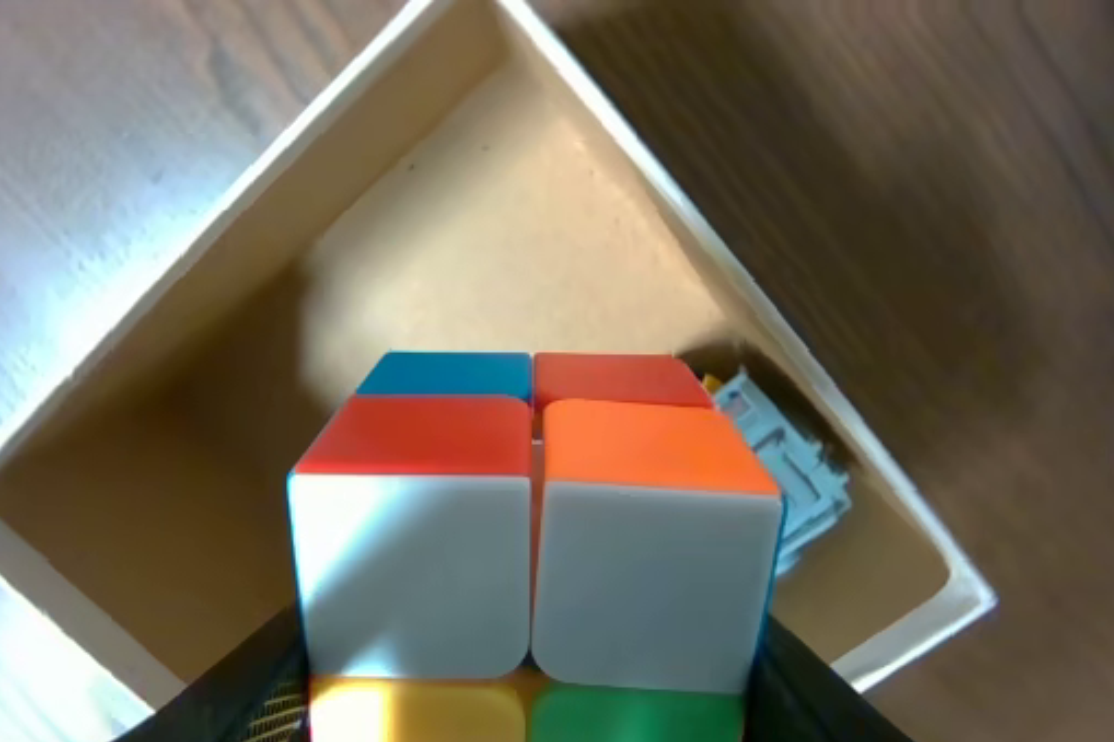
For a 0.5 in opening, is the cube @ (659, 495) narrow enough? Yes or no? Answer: no
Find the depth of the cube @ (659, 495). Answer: 0.075 m
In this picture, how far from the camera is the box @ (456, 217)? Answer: 0.249 m
